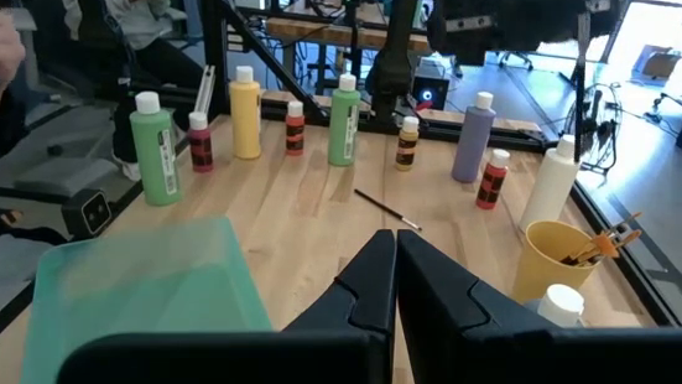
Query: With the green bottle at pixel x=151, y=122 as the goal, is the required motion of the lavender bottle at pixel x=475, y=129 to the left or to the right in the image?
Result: left
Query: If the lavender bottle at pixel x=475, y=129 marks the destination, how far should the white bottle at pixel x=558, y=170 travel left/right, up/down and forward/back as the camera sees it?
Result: 8.0 cm to the left / 7.5 cm up / 13.2 cm forward
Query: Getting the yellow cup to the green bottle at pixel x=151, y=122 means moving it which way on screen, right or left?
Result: left
